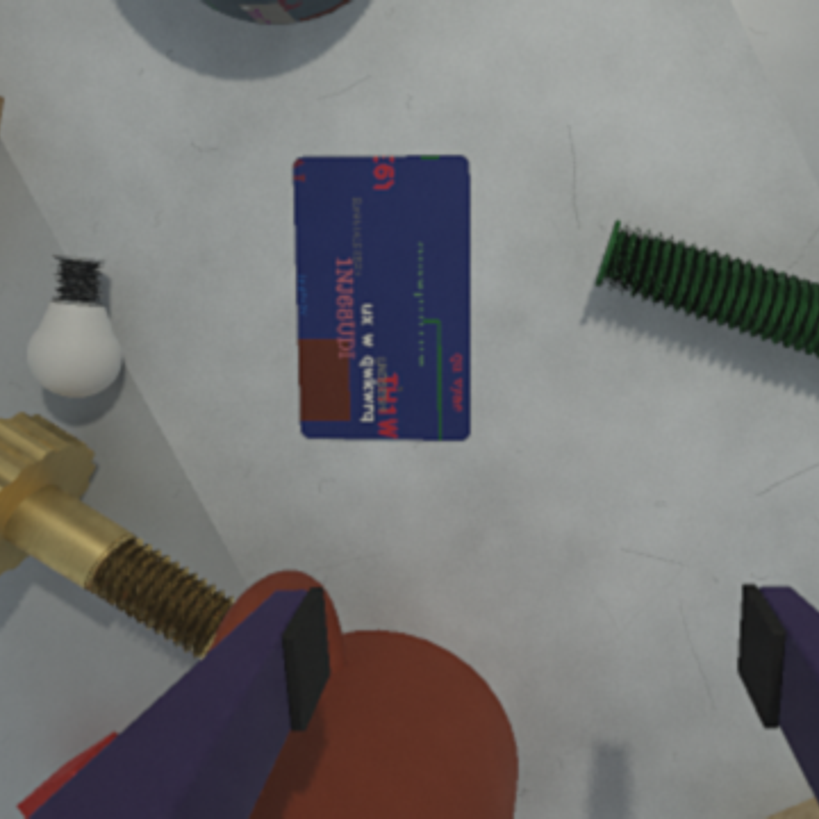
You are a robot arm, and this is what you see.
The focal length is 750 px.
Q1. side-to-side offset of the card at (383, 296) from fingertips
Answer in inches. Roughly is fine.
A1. left by 2 in

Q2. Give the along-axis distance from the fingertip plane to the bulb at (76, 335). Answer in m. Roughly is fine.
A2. around 0.10 m

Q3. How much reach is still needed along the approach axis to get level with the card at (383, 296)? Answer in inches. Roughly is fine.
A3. around 4 in

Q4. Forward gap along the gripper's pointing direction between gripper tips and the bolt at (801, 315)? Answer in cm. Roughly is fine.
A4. around 8 cm

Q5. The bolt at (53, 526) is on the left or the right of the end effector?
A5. left

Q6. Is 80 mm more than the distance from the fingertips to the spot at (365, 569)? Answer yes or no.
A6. no

